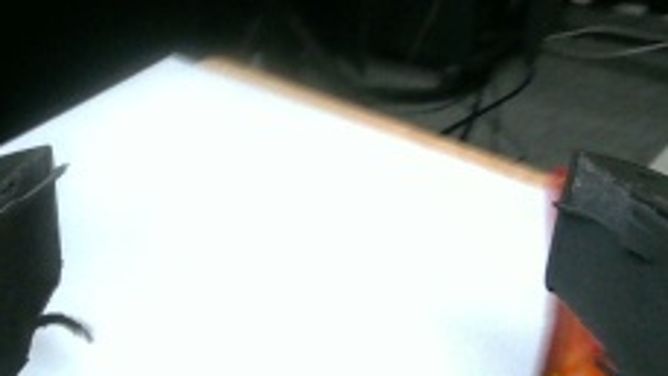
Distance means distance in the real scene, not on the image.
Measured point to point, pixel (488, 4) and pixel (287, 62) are 0.57 meters apart.
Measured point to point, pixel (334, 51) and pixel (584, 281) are 1.72 meters apart.
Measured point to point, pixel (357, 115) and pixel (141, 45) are 1.05 meters apart.
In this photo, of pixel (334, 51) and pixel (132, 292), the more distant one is pixel (334, 51).
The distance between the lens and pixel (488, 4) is 1.79 meters.
